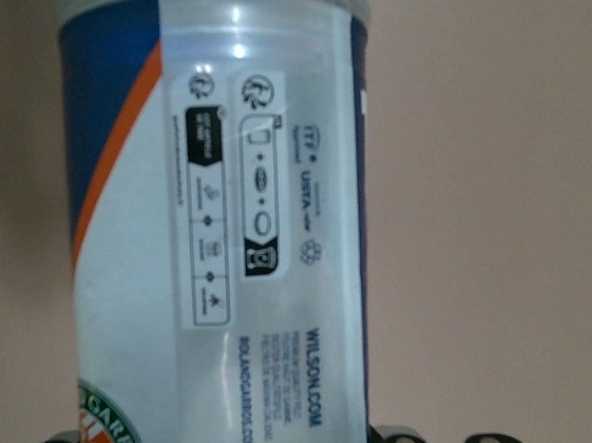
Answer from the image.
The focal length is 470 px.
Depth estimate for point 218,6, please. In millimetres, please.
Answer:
86 mm.
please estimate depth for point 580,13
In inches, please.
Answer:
8.9 in.
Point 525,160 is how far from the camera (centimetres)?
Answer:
22.7 cm.
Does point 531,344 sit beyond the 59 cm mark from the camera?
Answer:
No.
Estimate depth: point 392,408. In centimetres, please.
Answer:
22.4 cm.
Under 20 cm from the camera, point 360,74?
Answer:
Yes.
